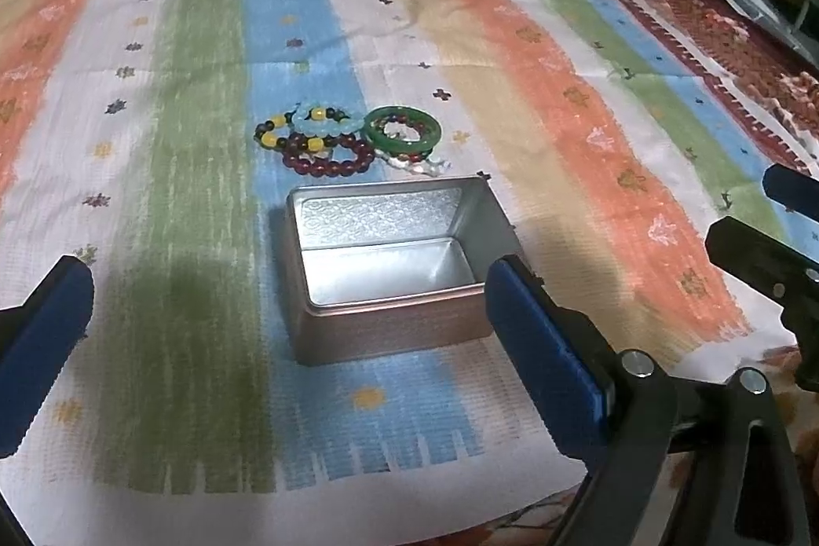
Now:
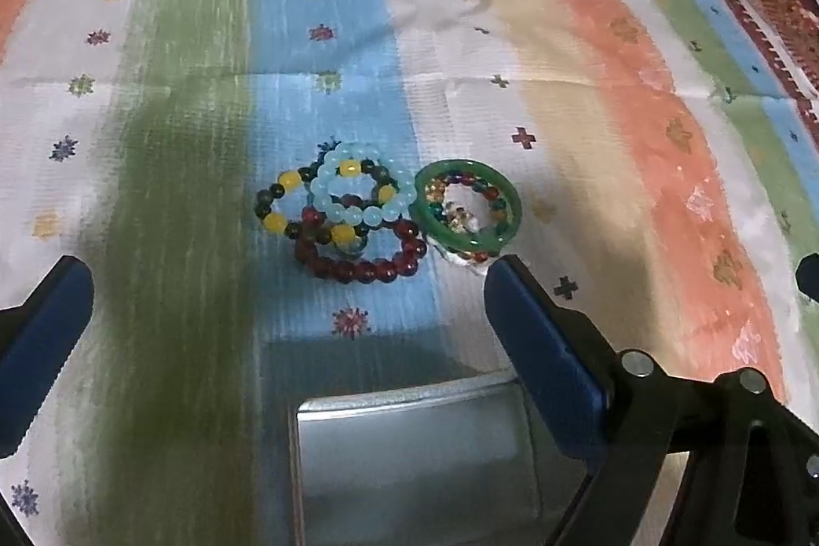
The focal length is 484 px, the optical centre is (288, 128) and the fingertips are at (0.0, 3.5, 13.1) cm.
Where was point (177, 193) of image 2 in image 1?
[198, 129]
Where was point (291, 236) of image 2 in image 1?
[280, 147]
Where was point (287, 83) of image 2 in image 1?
[273, 68]
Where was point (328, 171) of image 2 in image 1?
[302, 116]
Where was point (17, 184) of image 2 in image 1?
[79, 128]
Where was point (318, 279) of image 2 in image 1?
[299, 174]
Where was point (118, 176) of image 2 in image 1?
[158, 118]
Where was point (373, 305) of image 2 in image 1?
[338, 189]
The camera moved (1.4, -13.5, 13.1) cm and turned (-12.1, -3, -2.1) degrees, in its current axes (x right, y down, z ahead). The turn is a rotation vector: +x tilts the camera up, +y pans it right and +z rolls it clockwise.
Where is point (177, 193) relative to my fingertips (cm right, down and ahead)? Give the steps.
In image 1: (198, 129)
Lens distortion: small
Corrected for the turn = (198, 129) rotated by (12.1, 3, 2.1) degrees = (224, 23)
Disparity in y = 23 - 193 = -170 px
Pixels from centre = 23 - 128 = -105 px
Depth = (focal length · move down - pixels from centre · move ahead) / disparity = (484 · (-13.5) - (-105) · 13.1) / (-170) = (-6534 - (-1375.5)) / (-170) = -5158.5 / (-170) = 30.3 cm
Right of the camera ≈ -7.2 cm
Down from the camera ≈ 4.2 cm
Offset = (right, down, depth) - fingertips = (-7.2, 4.2, 30.3) - (0.0, 3.5, 13.1) = (-7.2, 0.7, 17.2) cm
Between the fingers? no
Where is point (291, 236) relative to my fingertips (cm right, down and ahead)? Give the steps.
In image 1: (280, 147)
Lens distortion: small
Corrected for the turn = (280, 147) rotated by (12.1, 3, 2.1) degrees = (307, 44)
Disparity in y = 44 - 236 = -192 px
Pixels from centre = 44 - 128 = -84 px
Depth = (focal length · move down - pixels from centre · move ahead) / disparity = (484 · (-13.5) - (-84) · 13.1) / (-192) = (-6534 - (-1100.4)) / (-192) = -5433.6 / (-192) = 28.3 cm
Right of the camera ≈ 0.2 cm
Down from the camera ≈ 6.5 cm
Offset = (right, down, depth) - fingertips = (0.2, 6.5, 28.3) - (0.0, 3.5, 13.1) = (0.2, 3.0, 15.2) cm
Between the fingers? no
